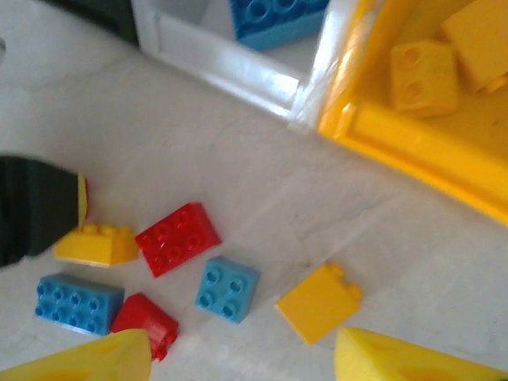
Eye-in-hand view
is the yellow bin at (418, 147) more right than the gripper fingers
True or false?
True.
